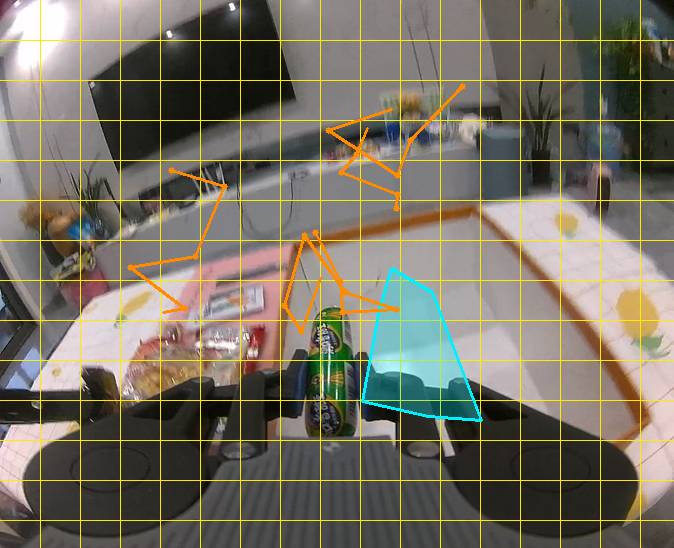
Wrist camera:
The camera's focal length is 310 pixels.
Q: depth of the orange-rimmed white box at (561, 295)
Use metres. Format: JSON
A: {"estimate_m": 0.18}
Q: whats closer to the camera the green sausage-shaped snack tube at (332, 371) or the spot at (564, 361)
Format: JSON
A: {"estimate": "green sausage-shaped snack tube at (332, 371)"}
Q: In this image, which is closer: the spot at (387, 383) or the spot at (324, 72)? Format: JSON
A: {"estimate": "spot at (387, 383)"}
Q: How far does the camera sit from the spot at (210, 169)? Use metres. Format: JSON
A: {"estimate_m": 1.68}
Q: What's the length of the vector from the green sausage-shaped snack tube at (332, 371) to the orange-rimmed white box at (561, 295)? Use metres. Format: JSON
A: {"estimate_m": 0.18}
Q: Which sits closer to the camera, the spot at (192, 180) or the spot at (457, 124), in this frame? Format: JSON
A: {"estimate": "spot at (457, 124)"}
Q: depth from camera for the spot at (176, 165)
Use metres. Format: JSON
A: {"estimate_m": 1.68}
